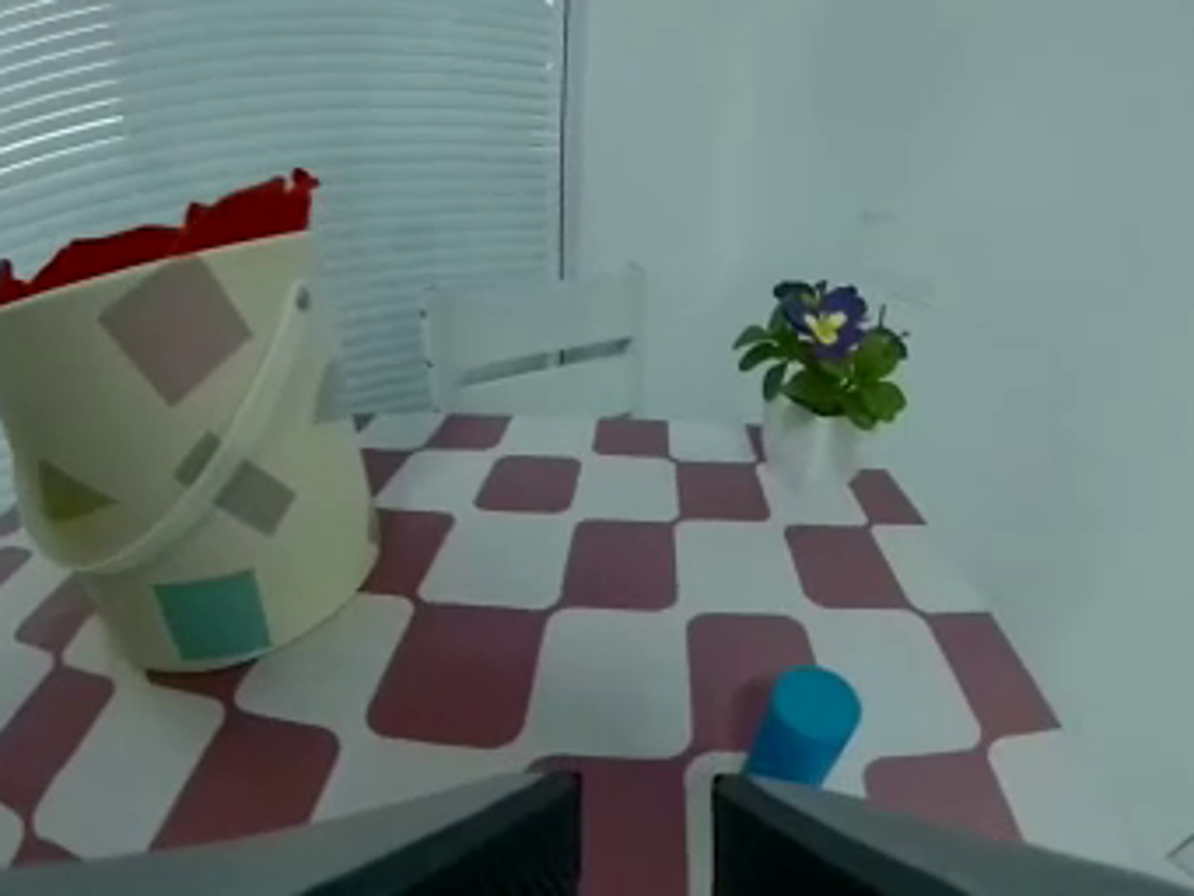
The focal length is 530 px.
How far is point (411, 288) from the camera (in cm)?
63.9
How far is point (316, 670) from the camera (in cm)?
22.7
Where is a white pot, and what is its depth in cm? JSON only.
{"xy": [814, 449], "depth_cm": 36.5}
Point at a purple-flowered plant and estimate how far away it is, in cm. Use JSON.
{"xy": [814, 355], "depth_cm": 31.4}
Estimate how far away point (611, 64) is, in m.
0.592
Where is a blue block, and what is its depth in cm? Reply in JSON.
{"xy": [814, 708], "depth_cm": 16.1}
